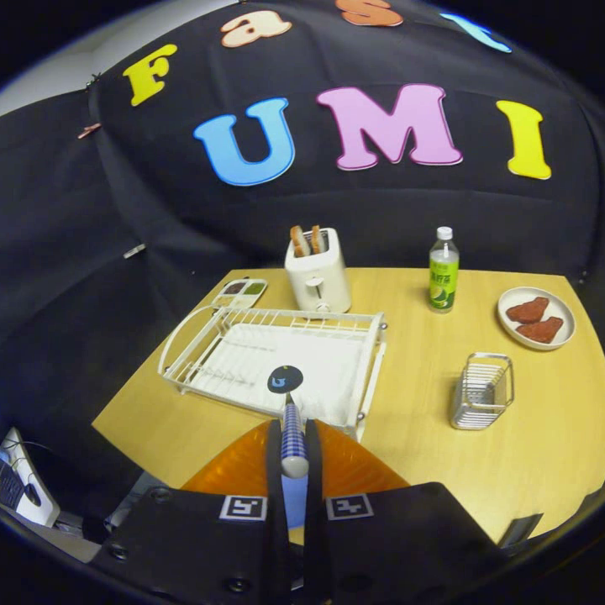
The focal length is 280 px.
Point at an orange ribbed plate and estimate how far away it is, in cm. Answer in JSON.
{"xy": [231, 466], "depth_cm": 9.0}
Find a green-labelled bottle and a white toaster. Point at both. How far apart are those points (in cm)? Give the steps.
Green-labelled bottle: pixel (444, 270), depth ≈ 49.9 cm
White toaster: pixel (318, 272), depth ≈ 57.1 cm
Gap across the image ≈ 25.4 cm
Depth gap = 57.1 - 49.9 = 7.2 cm
Total distance = sqrt(gap across the image^2 + depth gap^2) = sqrt(25.4^2 + 7.2^2) = 26.4 cm
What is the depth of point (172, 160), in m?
0.75
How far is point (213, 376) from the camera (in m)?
0.57
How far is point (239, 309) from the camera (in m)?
0.66
